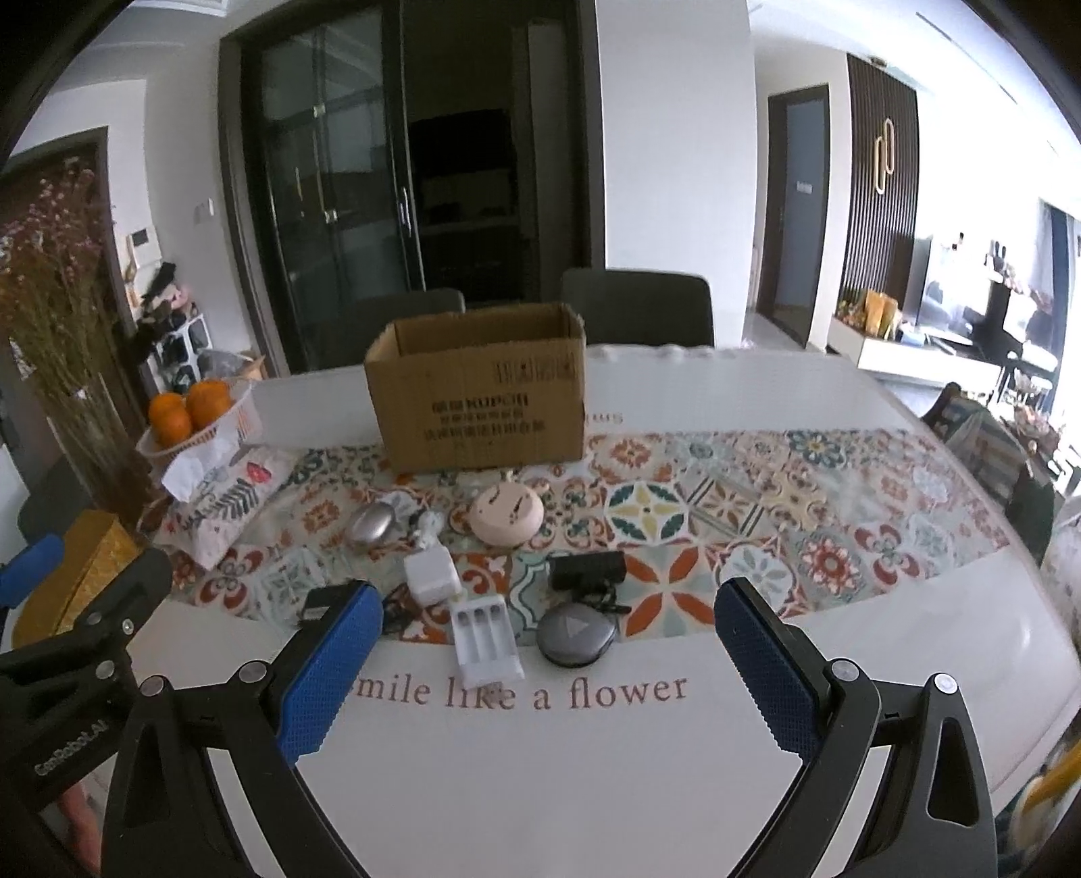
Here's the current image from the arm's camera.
camera frame: the location of the patterned tile runner at pixel column 831, row 517 relative to the brown corrugated cardboard box at pixel column 482, row 388, as left/right, up/down, forward/back distances? Use inches.
=> Right by 15.3 inches, down by 5.4 inches, back by 1.2 inches.
Is a gripper opening of 7 inches too small to fit around the brown corrugated cardboard box at pixel column 482, row 388?
=> Yes.
